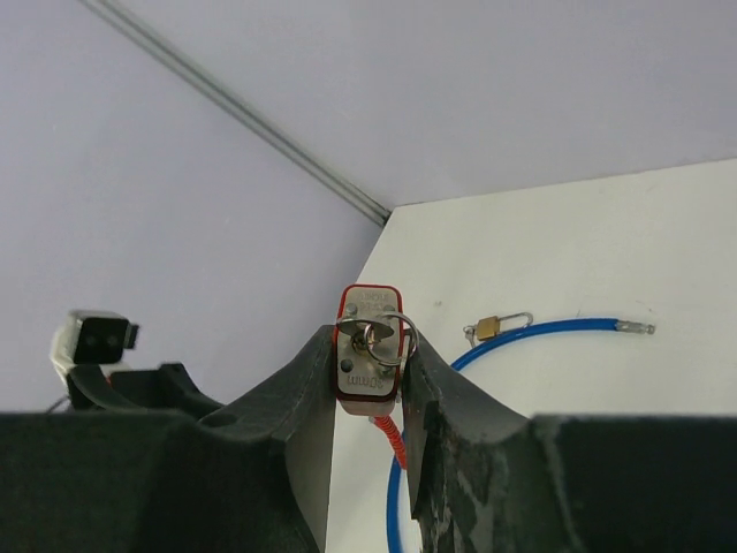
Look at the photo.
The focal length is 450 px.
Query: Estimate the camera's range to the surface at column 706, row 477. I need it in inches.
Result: 1.2 inches
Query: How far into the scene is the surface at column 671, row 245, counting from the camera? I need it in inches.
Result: 17.8 inches
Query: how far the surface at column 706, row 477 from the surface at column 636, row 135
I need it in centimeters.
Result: 55.1 centimeters
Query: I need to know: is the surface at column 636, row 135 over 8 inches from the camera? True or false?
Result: True
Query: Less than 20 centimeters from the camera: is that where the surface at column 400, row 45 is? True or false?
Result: False
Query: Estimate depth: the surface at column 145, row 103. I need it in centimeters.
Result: 78.3 centimeters
